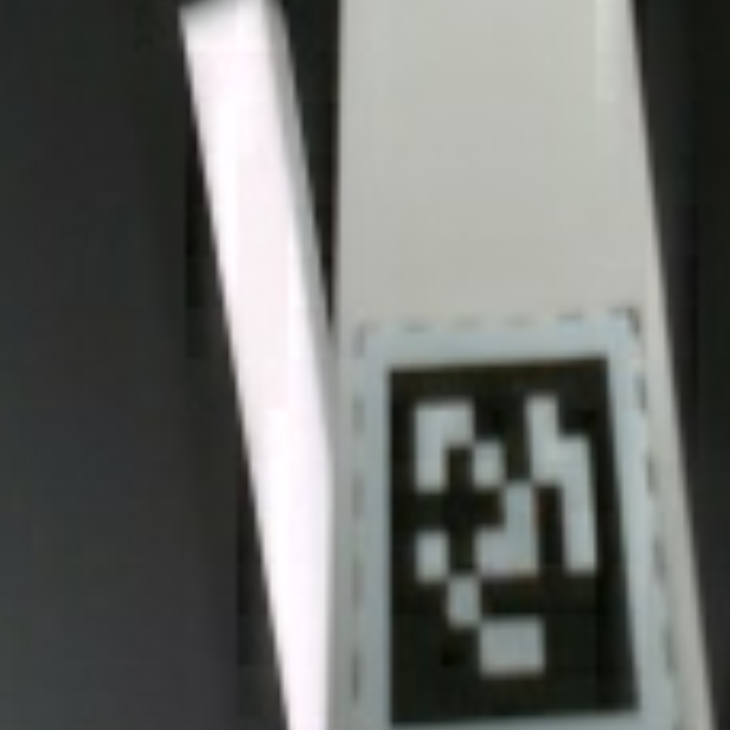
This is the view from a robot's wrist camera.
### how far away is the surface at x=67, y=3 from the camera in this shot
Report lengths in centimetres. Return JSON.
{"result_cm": 28.9}

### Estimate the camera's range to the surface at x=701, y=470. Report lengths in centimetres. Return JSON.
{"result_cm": 27.7}

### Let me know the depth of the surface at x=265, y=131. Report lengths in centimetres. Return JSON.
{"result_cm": 26.1}

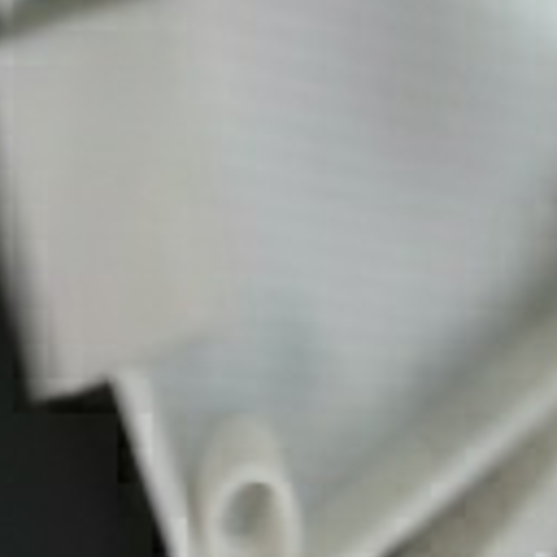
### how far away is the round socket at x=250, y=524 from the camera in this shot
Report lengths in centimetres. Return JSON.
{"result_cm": 24.3}

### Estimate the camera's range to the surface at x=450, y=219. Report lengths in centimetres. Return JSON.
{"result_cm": 26.1}

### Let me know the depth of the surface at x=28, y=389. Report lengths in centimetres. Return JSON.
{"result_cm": 23.7}

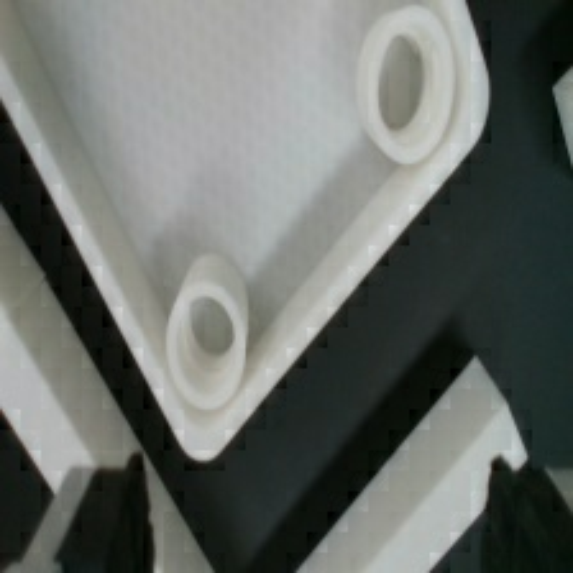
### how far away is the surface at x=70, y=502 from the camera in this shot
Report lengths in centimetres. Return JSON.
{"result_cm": 7.4}

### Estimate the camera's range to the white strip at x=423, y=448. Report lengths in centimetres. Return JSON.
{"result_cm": 19.6}

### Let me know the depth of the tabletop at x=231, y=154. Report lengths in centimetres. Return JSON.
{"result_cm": 18.4}

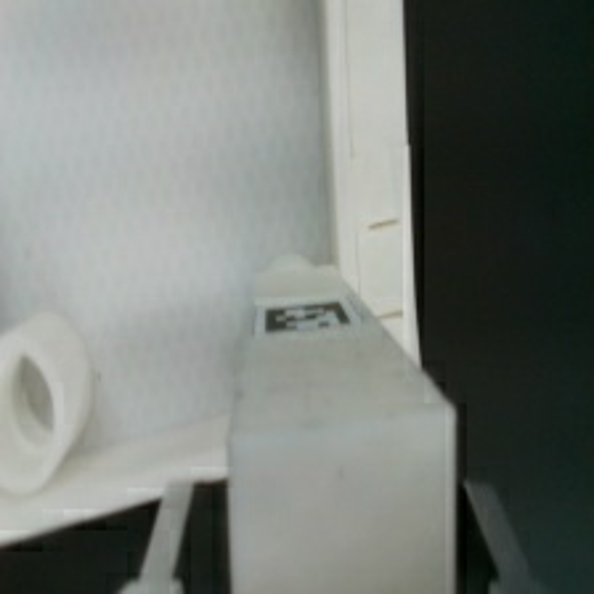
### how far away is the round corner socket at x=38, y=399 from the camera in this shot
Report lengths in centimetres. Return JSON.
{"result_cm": 17.5}

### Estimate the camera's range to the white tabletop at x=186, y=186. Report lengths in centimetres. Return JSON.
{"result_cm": 17.4}

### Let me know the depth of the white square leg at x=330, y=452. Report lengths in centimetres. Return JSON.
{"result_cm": 6.1}

